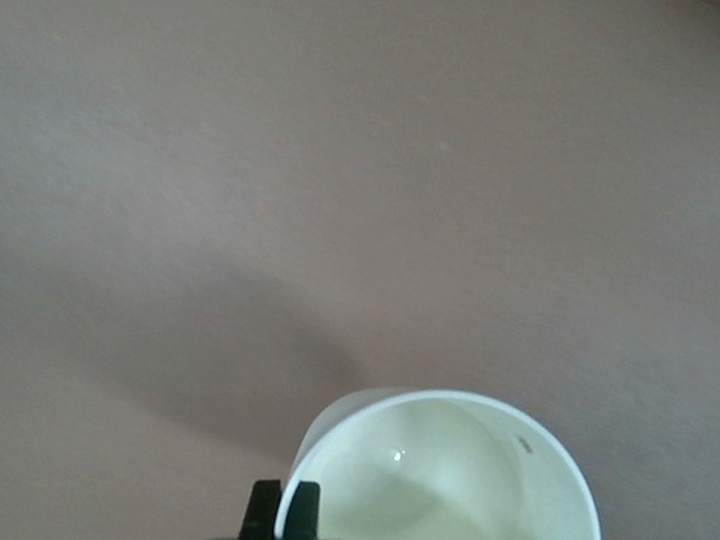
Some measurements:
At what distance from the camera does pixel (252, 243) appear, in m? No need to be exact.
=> About 0.26 m from the camera.
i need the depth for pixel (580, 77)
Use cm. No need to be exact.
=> I'd estimate 27 cm.
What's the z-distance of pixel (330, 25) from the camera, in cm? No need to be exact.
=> I'd estimate 26 cm.
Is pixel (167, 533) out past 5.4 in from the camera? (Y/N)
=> Y
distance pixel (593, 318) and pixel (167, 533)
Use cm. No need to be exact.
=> It comes to 21 cm.
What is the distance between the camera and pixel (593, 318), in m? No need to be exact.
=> Estimated at 0.27 m.
